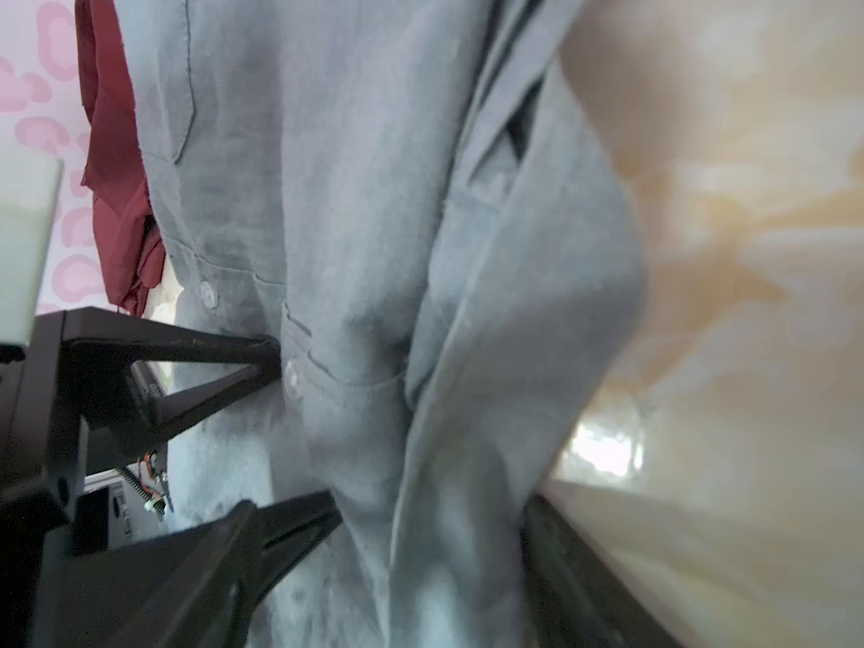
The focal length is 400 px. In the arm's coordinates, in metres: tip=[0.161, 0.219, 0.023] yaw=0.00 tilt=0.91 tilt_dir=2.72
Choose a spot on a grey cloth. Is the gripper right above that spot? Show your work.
Grey cloth: at (391, 212)
Spot straight below the gripper: (394, 517)
Error right in the picture ≈ 0.007 m
Error up in the picture ≈ 0.068 m
Picture right, in the arm's axes = (cos(yaw), sin(yaw)) = (cos(0.00), sin(0.00)) = (1.000, 0.000)
Picture up, in the arm's axes = (-sin(yaw), cos(yaw)) = (0.000, 1.000)
Move = error right · picture right + error up · picture up = 0.007 · (1.000, 0.000) + 0.068 · (0.000, 1.000) = (0.007, 0.068) m
Target = tip + move = (0.161, 0.219) + (0.007, 0.068) = (0.168, 0.287) m
Length of the move = √(0.007² + 0.068²) = 0.068 m
Lined up (within 0.02 m)? 0.068 ≥ 0.02, so no
